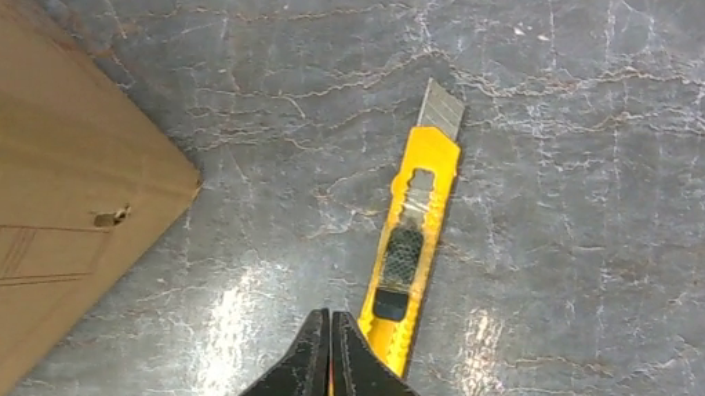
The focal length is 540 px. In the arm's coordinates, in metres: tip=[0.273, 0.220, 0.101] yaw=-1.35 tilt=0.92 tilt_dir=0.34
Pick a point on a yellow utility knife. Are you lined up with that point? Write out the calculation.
Yellow utility knife: pixel (425, 180)
Spot straight below the gripper: (363, 304)
Gap right in the image ≈ 0.027 m
Gap up in the image ≈ 0.053 m
Image right, in the arm's axes = (cos(yaw), sin(yaw)) = (cos(-1.35), sin(-1.35)) = (0.219, -0.976)
Image up, in the arm's axes = (-sin(yaw), cos(yaw)) = (0.976, 0.219)
Move = gap right × image right + gap up × image up = 0.027 × (0.219, -0.976) + 0.053 × (0.976, 0.219) = (0.058, -0.015) m
Target = tip + move = (0.273, 0.220) + (0.058, -0.015) = (0.331, 0.205) m
Length of the move = √(0.058² + (-0.015)²) = 0.060 m
Lined up (within 0.02 m)? 0.060 ≥ 0.02, so no
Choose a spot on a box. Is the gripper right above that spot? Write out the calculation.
Box: pixel (39, 182)
Spot straight below the gripper: (363, 304)
Gap right in the image ≈ -0.073 m
Gap up in the image ≈ 0.038 m
Image right, in the arm's axes = (cos(yaw), sin(yaw)) = (cos(-1.35), sin(-1.35)) = (0.219, -0.976)
Image up, in the arm's axes = (-sin(yaw), cos(yaw)) = (0.976, 0.219)
Move = gap right × image right + gap up × image up = -0.073 × (0.219, -0.976) + 0.038 × (0.976, 0.219) = (0.021, 0.080) m
Target = tip + move = (0.273, 0.220) + (0.021, 0.080) = (0.294, 0.300) m
Length of the move = √(0.021² + 0.080²) = 0.083 m
Lined up (within 0.02 m)? 0.083 ≥ 0.02, so no
